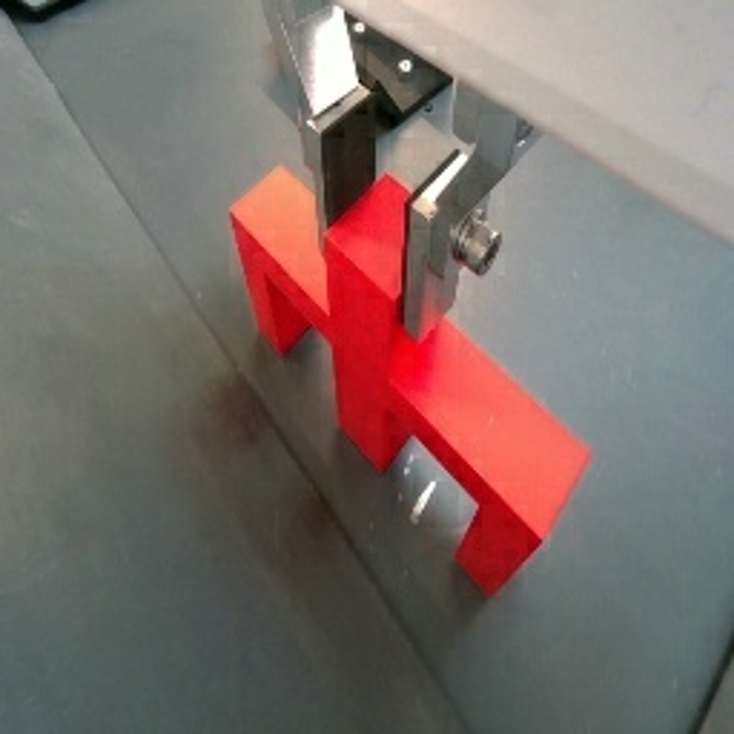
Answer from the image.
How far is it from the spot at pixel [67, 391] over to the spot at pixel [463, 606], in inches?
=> ~6.7 inches
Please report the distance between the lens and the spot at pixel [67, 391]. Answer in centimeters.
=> The depth is 16.0 centimeters.
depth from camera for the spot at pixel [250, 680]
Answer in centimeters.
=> Close to 13.4 centimeters.
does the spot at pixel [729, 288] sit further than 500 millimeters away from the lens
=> nope
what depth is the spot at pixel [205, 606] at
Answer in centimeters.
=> Roughly 14.0 centimeters.
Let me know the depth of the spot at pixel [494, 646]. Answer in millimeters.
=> About 189 millimeters from the camera.
